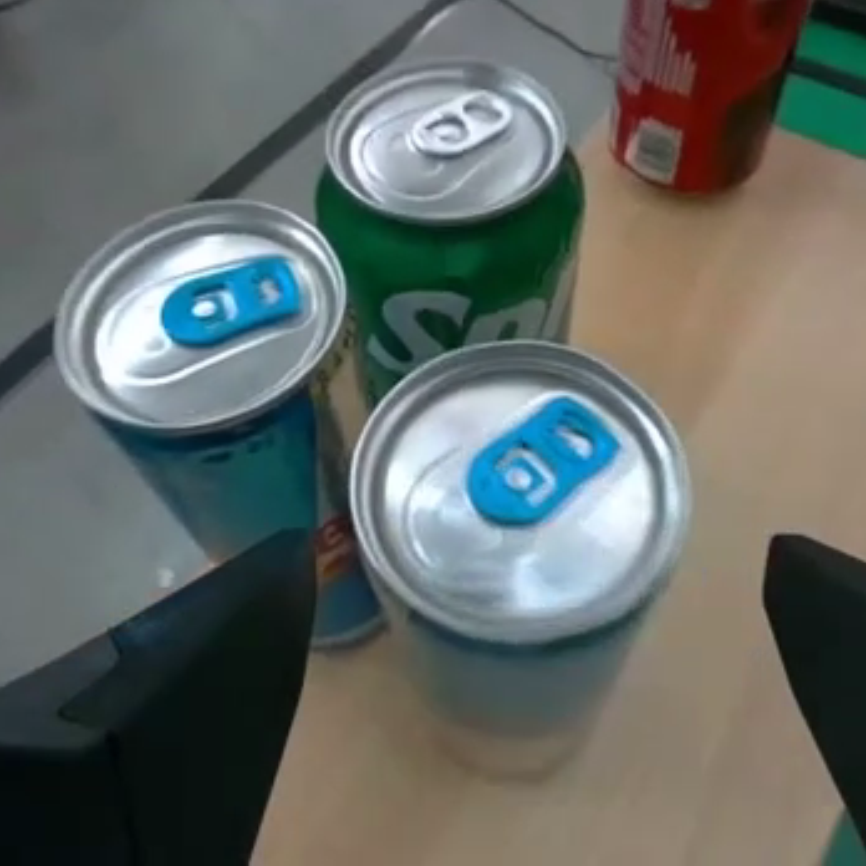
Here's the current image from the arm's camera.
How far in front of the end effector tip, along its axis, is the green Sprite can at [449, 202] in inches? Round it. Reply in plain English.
Depth-wise, along the approach, the green Sprite can at [449, 202] lies in front of the fingers by 3 in.
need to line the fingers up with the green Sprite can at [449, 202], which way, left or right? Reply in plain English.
The green Sprite can at [449, 202] lies to the gripper's left.
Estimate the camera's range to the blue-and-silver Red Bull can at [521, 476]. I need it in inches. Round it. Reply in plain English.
The blue-and-silver Red Bull can at [521, 476] sits 5 in from the camera.
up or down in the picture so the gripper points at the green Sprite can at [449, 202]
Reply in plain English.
Pointing the TCP at the green Sprite can at [449, 202] means moving it in the image up.
